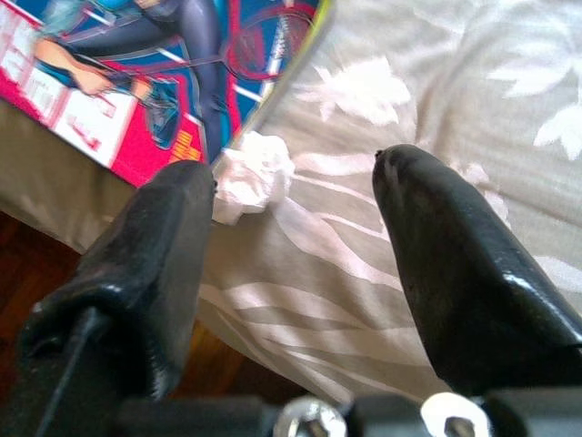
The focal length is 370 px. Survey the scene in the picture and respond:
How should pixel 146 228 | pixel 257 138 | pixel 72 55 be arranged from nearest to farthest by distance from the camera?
pixel 146 228
pixel 257 138
pixel 72 55

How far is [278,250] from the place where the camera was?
0.191 meters

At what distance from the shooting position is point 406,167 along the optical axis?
0.268ft

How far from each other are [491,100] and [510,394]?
0.607 feet

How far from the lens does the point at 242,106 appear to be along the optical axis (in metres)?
0.194

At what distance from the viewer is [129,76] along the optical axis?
0.208 m

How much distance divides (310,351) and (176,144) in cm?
13.1

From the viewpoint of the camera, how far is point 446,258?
2.51 inches

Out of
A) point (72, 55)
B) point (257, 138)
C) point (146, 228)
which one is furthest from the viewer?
point (72, 55)

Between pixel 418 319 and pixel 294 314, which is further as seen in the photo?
pixel 294 314

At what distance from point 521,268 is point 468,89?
172mm

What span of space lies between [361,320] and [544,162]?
12.1cm

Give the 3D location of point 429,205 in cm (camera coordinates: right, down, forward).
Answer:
(2.7, -0.2, 6.9)

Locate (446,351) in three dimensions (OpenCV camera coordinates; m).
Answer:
(0.029, 0.025, 0.068)

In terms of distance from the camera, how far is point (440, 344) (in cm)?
6.9

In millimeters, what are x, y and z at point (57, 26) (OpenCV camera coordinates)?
(-140, -115, 220)

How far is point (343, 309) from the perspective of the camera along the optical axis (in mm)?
185

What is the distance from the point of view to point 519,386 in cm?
5.9

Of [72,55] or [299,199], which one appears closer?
[299,199]

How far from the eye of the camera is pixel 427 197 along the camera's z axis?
7.0 cm

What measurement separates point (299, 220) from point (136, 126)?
0.104m

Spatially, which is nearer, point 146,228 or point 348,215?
point 146,228
